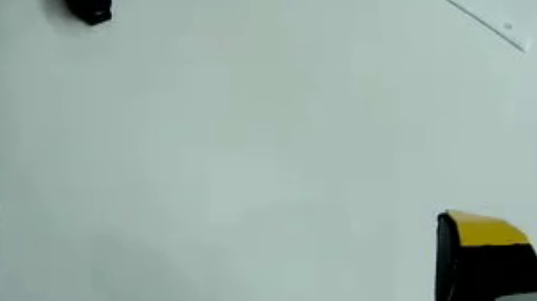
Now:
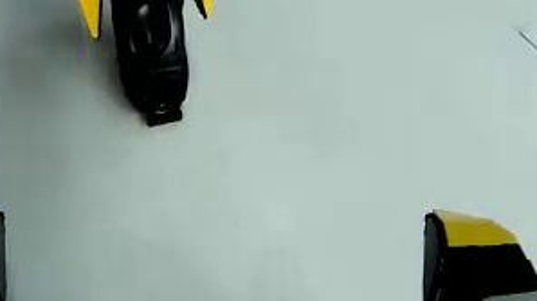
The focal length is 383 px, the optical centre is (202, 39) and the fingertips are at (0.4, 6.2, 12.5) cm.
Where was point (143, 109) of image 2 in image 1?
[84, 16]
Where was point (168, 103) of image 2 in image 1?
[102, 7]
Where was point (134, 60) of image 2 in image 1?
out of view
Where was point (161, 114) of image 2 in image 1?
[98, 15]
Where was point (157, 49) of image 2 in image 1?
out of view
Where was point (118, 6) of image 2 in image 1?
out of view
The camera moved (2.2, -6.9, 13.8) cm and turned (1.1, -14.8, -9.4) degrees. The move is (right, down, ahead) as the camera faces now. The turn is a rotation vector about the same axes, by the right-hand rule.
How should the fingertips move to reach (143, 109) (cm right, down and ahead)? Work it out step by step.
Same point in image 1: (84, 16)
Lens distortion: small
Corrected for the turn = (84, 16) rotated by (-1.1, 14.8, 9.4) degrees = (191, 14)
Shift in y = 14 - 109 = -95 px
Pixels from centre = 14 - 39 = -25 px
Depth = (focal length · move down - pixels from centre · move ahead) / shift = (383 · (-6.9) - (-25) · 13.8) / (-95) = (-2642.7 - (-345)) / (-95) = -2297.7 / (-95) = 24.2 cm
Right of the camera = (x - centre x) · depth / focal length = (143 - 202) · 24.2 / 383 = -3.7 cm
Down from the camera = (y - centre y) · depth / focal length = (109 - 39) · 24.2 / 383 = 4.4 cm
From the fingertips = (right, down, depth) - fingertips = (-3.7, 4.4, 24.2) - (0.4, 6.2, 12.5) = (-4.1, -1.8, 11.7) cm
Between the fingers? no
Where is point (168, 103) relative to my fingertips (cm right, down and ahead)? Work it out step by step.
Same point in image 1: (102, 7)
Lens distortion: small
Corrected for the turn = (102, 7) rotated by (-1.1, 14.8, 9.4) degrees = (208, 8)
Shift in y = 8 - 103 = -95 px
Pixels from centre = 8 - 39 = -31 px
Depth = (focal length · move down - pixels from centre · move ahead) / shift = (383 · (-6.9) - (-31) · 13.8) / (-95) = (-2642.7 - (-427.8)) / (-95) = -2214.9 / (-95) = 23.3 cm
Right of the camera = (x - centre x) · depth / focal length = (168 - 202) · 23.3 / 383 = -2.1 cm
Down from the camera = (y - centre y) · depth / focal length = (103 - 39) · 23.3 / 383 = 3.9 cm
From the fingertips = (right, down, depth) - fingertips = (-2.1, 3.9, 23.3) - (0.4, 6.2, 12.5) = (-2.5, -2.3, 10.8) cm
Between the fingers? no
